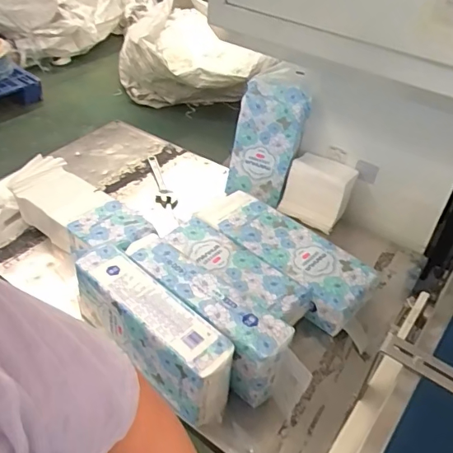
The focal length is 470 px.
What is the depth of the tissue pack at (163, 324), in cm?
90.1
